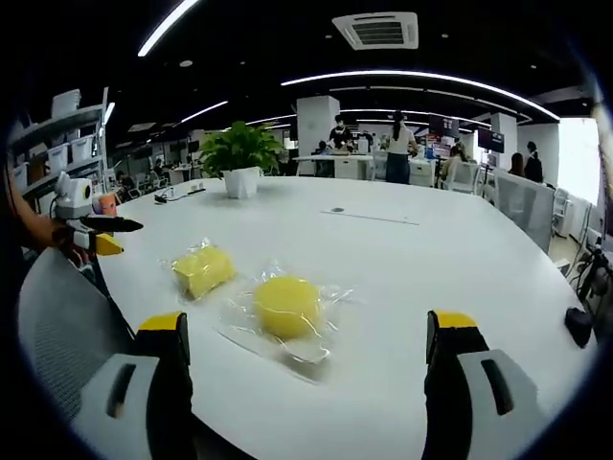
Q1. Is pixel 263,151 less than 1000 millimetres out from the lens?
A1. yes

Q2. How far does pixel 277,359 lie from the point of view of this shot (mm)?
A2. 180

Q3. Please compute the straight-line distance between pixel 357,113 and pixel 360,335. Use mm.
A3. 6769

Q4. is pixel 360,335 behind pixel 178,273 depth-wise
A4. no

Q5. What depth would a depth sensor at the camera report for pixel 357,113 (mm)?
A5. 5635

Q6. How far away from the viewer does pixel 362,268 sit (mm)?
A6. 335

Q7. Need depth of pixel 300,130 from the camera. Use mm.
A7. 5438

